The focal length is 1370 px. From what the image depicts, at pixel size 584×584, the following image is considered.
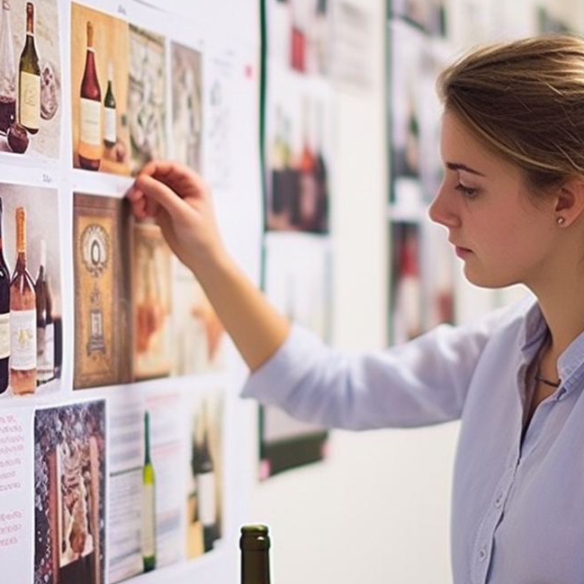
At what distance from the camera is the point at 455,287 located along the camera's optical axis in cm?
314

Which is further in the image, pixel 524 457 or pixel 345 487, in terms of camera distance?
pixel 345 487

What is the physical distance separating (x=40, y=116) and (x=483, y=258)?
1.73 feet

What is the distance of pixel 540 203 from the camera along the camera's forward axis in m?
1.54

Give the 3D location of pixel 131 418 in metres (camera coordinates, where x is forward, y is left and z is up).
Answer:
(1.58, 0.18, -0.15)

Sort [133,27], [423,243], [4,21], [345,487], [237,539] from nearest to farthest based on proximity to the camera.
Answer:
[4,21]
[133,27]
[237,539]
[345,487]
[423,243]

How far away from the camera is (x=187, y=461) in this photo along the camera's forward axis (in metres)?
1.72

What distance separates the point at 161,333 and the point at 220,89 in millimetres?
344

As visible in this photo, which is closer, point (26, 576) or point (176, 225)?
point (26, 576)

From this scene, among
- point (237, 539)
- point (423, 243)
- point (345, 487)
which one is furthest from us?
point (423, 243)

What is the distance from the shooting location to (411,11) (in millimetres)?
2745

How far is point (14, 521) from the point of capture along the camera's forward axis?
135 centimetres

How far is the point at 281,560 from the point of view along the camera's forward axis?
2096mm

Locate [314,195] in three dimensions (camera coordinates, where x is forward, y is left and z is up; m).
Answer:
(2.22, -0.04, 0.16)

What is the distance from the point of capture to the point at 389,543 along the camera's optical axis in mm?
2605

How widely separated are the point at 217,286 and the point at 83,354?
0.27 metres

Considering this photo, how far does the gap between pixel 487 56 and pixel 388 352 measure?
53cm

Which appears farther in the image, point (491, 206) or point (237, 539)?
point (237, 539)

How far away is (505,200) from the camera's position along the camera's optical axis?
154 centimetres

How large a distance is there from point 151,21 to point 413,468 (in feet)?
4.66

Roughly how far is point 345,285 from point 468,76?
0.89 metres

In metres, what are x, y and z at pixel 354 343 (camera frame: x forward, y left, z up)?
(2.47, -0.11, -0.09)

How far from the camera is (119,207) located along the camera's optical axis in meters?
1.55
